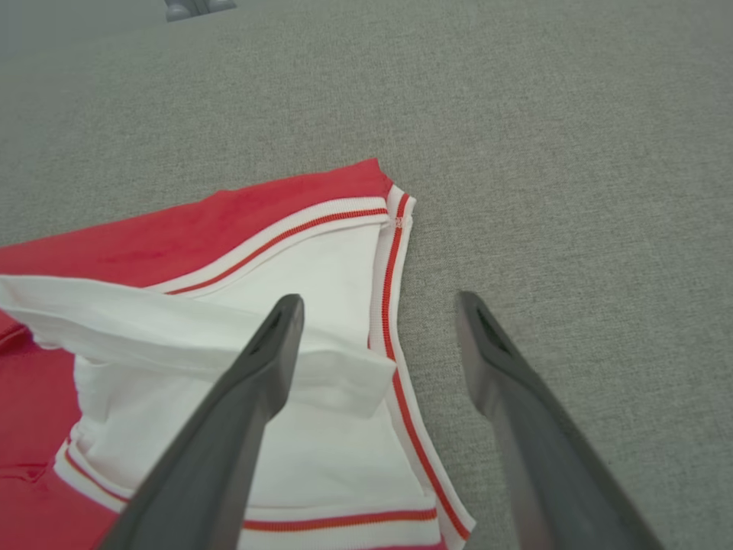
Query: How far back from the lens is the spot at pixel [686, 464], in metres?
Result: 0.148 metres.
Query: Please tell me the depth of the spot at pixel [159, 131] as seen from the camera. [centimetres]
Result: 23.8 centimetres.
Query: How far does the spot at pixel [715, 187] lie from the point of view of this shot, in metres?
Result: 0.194 metres.
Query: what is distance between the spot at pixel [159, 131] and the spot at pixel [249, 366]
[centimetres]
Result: 22.1 centimetres.
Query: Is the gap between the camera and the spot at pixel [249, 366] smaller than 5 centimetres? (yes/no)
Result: No.
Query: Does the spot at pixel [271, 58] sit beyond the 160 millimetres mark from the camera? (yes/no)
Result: Yes.
